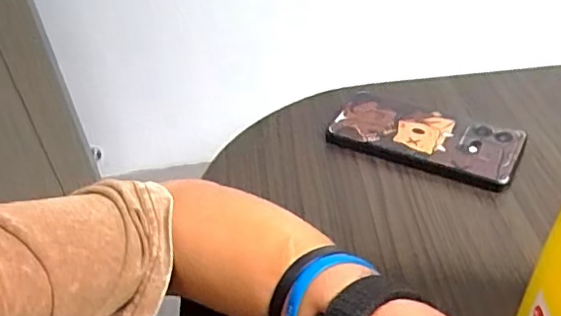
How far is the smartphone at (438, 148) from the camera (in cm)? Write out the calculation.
Edge pixels: (334, 118), (518, 163)
Real span across the line of sight ~ 16.9 cm
Apparent span = sqrt((518 - 334)**2 + (163 - 118)**2) = 189 px
Focal length ~ 560 px
Depth = focal length * real span / apparent span = 560 * 16.9 / 189 = 50.1 cm
